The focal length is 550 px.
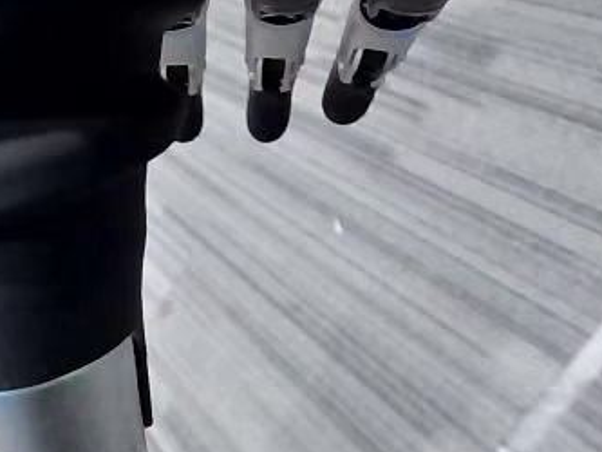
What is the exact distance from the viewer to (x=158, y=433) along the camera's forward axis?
75.7 centimetres

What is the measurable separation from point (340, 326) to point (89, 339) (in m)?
0.638

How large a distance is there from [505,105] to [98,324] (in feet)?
2.233

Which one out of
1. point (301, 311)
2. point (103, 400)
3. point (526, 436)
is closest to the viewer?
point (103, 400)

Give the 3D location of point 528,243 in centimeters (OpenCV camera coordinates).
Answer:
(22.2, 1.9, 62.1)

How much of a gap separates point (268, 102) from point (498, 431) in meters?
0.497

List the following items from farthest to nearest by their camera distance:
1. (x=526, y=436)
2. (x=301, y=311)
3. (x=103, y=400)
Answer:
(x=301, y=311), (x=526, y=436), (x=103, y=400)

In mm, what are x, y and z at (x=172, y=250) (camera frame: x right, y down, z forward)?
(-206, 38, 865)

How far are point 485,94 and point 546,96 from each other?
60mm

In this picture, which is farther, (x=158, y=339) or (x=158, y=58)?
(x=158, y=339)

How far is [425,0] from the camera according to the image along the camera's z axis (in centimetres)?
13.7

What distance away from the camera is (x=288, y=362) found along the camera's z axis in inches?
27.33

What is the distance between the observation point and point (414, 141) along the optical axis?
28.30 inches

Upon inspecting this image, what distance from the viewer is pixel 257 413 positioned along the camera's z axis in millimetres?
688

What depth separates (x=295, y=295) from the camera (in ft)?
2.385

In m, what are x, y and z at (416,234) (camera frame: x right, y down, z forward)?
(0.128, 0.010, 0.679)

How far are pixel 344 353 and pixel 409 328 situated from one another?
0.080 metres

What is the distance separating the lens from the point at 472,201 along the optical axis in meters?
0.662

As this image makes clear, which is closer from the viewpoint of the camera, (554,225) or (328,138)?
(554,225)

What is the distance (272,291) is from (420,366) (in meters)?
0.213

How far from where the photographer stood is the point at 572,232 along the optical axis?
606mm

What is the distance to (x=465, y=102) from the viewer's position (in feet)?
2.310

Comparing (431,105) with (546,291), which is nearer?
(546,291)
